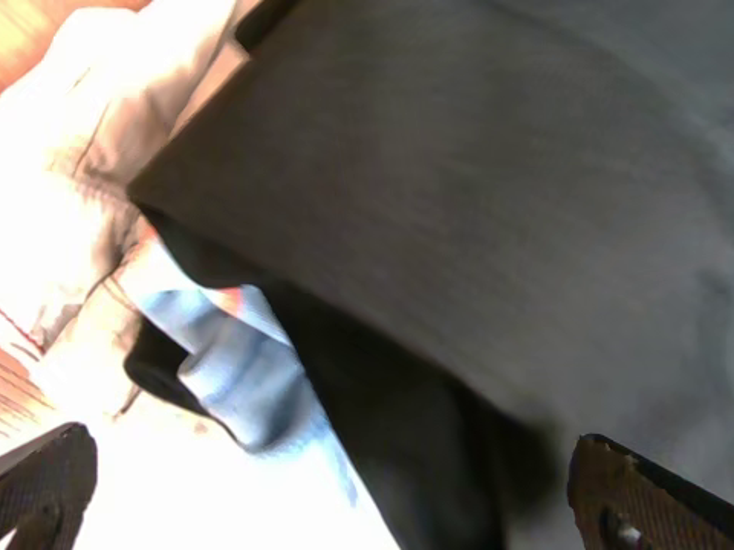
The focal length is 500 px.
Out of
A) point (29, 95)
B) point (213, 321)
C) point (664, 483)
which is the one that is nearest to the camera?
point (664, 483)

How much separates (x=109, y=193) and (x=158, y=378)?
0.058 metres

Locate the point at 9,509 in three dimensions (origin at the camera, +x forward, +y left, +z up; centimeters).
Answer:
(6.9, 5.2, -3.4)

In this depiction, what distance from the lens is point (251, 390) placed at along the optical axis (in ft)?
0.417

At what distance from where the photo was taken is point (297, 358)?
132 mm

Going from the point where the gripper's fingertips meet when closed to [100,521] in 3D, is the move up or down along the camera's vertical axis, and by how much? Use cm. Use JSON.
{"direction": "down", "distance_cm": 8.1}

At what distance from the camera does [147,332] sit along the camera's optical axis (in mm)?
144

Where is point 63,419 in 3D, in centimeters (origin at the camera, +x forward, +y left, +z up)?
(21.7, 13.8, -6.6)

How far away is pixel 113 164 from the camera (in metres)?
0.155

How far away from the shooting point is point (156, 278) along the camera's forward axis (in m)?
0.128

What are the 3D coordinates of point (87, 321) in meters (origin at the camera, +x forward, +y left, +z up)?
(0.145, 0.084, -0.014)

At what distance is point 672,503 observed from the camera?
0.070 meters

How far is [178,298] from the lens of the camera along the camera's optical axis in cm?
12.9

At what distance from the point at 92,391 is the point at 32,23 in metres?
0.181

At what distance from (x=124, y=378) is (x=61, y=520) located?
7.4 centimetres

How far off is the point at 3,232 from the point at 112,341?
43 mm

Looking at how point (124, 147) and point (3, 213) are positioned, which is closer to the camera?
point (3, 213)

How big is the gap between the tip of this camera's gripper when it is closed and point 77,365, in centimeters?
9.9

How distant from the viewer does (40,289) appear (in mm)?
140

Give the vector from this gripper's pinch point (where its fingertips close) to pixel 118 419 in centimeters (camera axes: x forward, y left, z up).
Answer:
(6.3, 7.5, -1.4)

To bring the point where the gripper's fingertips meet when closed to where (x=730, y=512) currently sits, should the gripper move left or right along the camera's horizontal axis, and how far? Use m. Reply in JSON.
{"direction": "right", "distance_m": 0.054}

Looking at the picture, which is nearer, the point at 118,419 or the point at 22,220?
the point at 22,220

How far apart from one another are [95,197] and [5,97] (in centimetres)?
5.2

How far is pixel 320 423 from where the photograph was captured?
134mm

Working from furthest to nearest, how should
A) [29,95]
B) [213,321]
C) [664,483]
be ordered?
[29,95] > [213,321] > [664,483]

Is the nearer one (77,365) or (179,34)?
(77,365)
